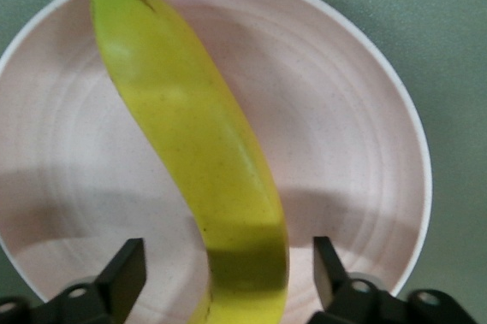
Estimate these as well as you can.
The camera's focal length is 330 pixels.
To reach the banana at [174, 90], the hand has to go left.
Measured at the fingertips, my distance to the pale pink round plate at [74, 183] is 8.3 centimeters.
